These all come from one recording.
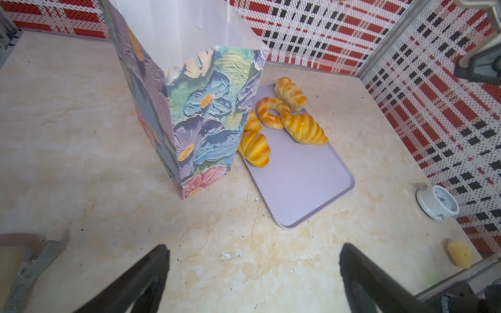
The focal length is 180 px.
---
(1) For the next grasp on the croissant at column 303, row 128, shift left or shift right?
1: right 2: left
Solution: 1
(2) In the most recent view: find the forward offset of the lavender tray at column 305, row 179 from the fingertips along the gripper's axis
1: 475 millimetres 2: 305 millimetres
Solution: 2
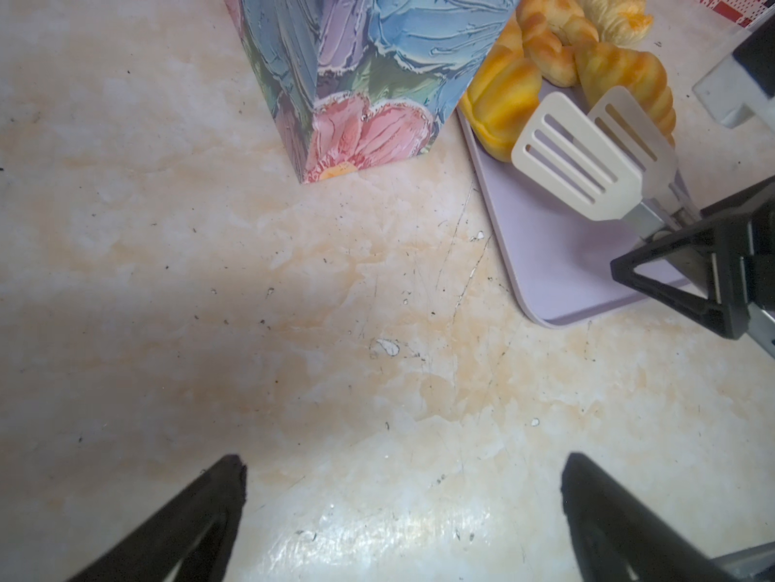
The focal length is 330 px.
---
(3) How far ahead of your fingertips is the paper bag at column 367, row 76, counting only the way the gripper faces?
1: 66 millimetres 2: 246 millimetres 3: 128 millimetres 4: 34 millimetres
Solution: 3
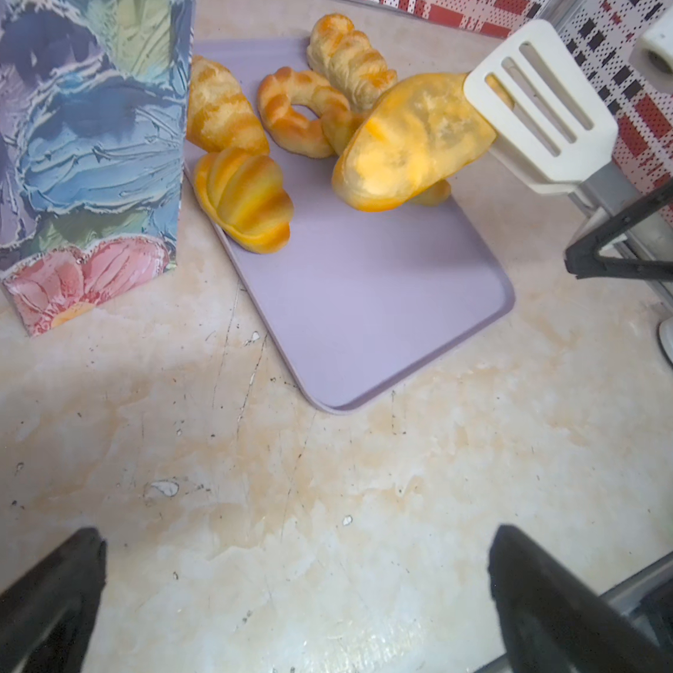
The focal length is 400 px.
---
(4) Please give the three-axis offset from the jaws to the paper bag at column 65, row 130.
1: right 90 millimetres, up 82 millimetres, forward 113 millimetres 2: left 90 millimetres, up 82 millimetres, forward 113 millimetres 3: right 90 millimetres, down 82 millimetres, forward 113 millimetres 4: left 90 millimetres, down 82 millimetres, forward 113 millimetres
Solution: 2
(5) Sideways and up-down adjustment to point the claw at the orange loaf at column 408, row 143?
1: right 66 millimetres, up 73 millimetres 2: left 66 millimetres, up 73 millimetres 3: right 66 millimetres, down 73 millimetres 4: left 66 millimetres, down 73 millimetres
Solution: 1
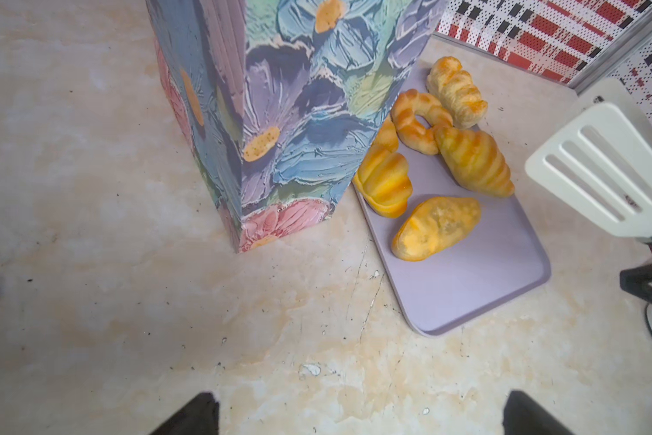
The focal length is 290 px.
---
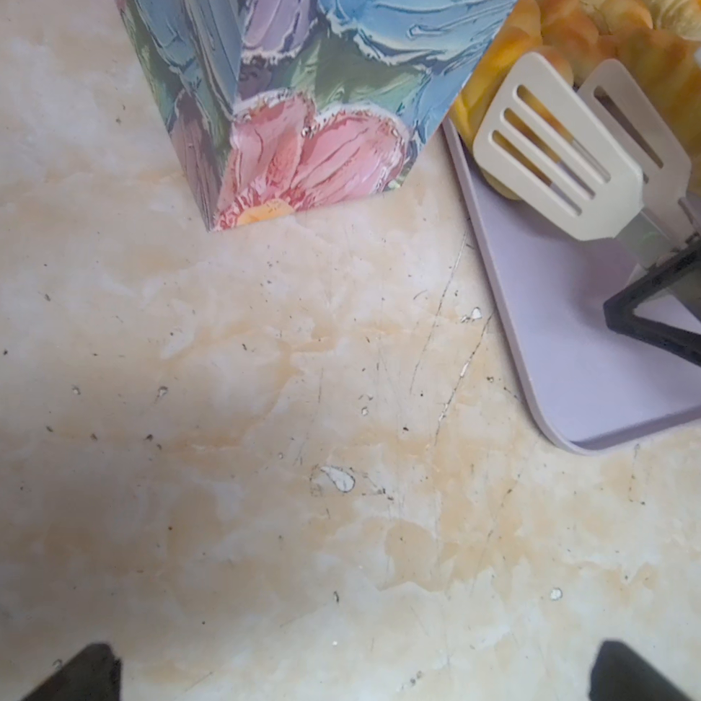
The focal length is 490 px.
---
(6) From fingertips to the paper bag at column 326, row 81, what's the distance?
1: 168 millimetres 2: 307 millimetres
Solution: 1
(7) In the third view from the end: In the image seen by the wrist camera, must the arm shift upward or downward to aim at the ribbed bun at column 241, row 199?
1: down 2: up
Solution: 2
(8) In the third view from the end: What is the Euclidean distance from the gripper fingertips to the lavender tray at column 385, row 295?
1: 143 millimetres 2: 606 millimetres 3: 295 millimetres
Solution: 3
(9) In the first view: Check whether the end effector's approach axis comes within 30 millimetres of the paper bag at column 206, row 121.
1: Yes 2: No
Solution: 2
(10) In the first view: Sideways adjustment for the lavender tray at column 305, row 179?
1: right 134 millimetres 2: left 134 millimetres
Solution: 1
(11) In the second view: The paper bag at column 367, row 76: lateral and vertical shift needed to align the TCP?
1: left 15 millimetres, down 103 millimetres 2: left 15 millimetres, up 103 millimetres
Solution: 2
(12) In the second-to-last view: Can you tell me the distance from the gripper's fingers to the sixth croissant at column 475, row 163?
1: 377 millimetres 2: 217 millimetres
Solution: 1
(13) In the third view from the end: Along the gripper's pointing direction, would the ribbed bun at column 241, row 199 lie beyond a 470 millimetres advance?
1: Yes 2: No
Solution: 2
